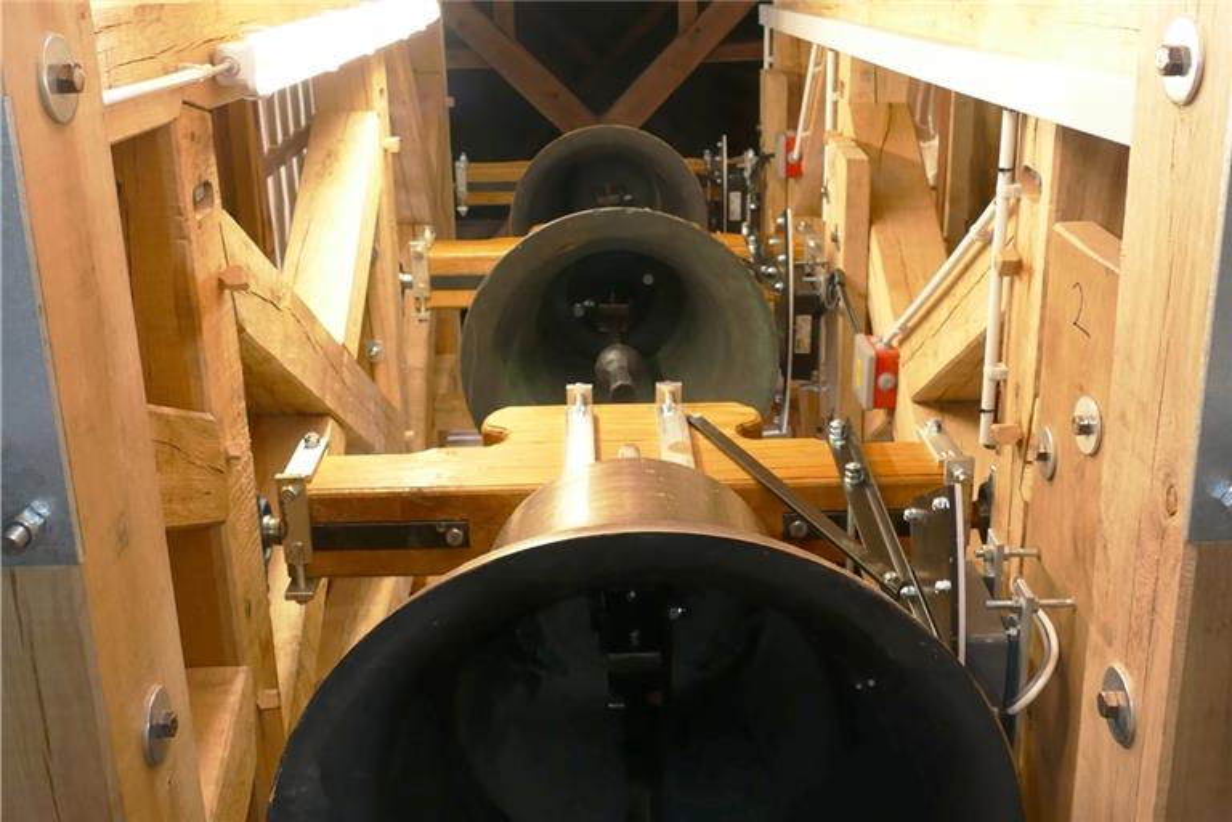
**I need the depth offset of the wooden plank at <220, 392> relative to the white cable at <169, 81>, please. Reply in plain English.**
About 48 centimeters further away.

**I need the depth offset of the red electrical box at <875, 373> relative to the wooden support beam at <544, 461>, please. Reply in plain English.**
About 61 centimeters further away.

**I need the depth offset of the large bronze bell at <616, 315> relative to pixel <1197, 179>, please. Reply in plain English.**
About 271 centimeters further away.

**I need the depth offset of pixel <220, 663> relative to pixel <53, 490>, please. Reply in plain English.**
About 124 centimeters further away.

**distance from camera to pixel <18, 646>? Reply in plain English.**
The depth is 244 centimeters.

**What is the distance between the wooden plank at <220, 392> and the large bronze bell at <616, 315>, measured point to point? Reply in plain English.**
About 165 centimeters, straight-line.

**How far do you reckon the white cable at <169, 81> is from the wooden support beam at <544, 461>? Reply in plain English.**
About 93 centimeters apart.

